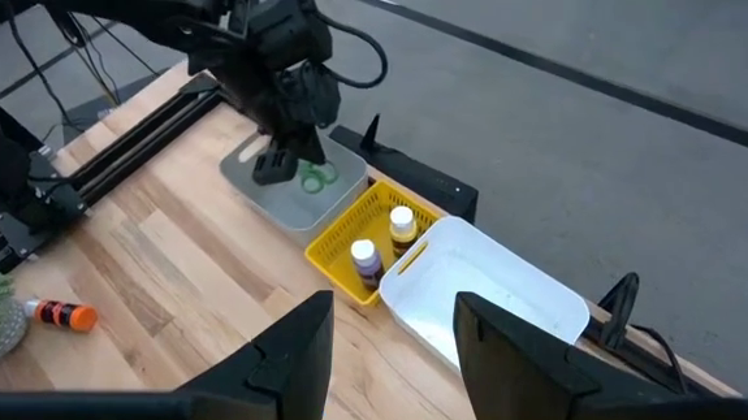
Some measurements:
What is the current distance between the fingertips and the cylindrical bottle at [364, 252], in millimetres?
=> 373
